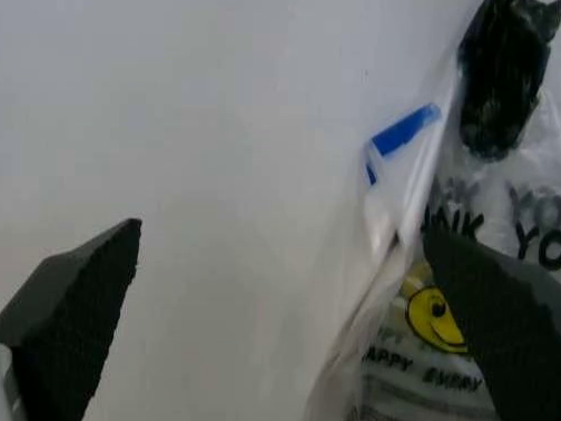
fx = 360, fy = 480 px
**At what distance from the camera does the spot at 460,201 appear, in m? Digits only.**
0.412

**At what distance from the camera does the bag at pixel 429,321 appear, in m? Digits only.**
0.431

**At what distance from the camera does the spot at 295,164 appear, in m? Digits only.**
0.406

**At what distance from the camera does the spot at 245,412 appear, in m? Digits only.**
0.462

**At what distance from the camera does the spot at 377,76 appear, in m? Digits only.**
0.397

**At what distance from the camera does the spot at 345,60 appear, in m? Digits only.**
0.390

